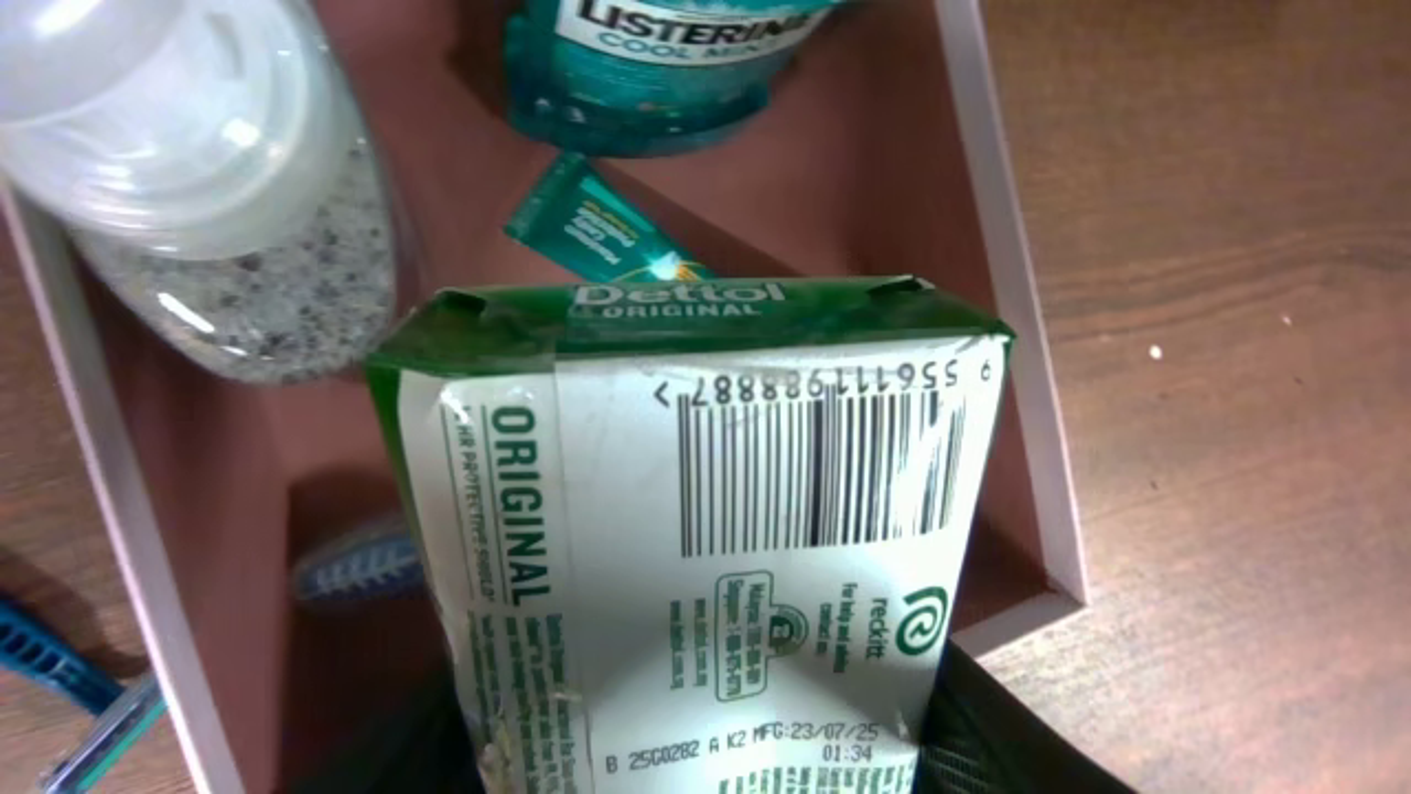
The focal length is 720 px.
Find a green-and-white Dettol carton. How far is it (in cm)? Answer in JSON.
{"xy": [693, 448], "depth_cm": 5.9}
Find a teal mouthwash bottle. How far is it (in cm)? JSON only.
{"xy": [640, 73], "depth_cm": 17.0}
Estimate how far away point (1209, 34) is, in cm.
30.1
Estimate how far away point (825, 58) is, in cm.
23.8
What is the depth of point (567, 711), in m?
0.07
